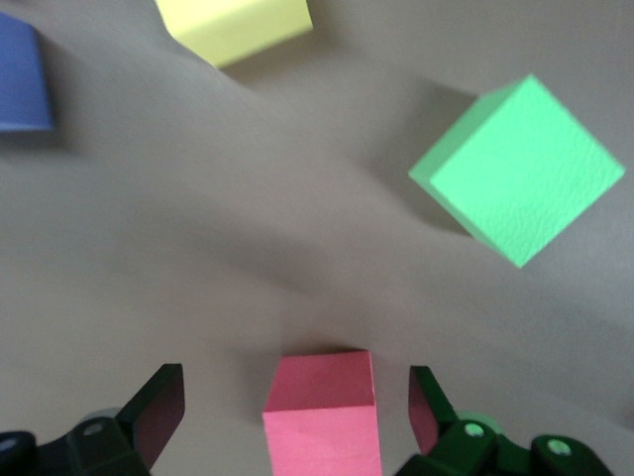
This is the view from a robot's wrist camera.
Distance from the claw tips to the pink-red block located at <320, 412> is estimated at 54 millimetres.
The gripper's remaining advance to be level with the yellow block located at <223, 30> is 29 millimetres.
With the gripper as reference, the yellow block located at <223, 30> sits to the left.
To be aimed dead at the yellow block located at <223, 30>, I should move in my camera view up.
Relative to the end effector, the green block located at <516, 169> falls on the right.
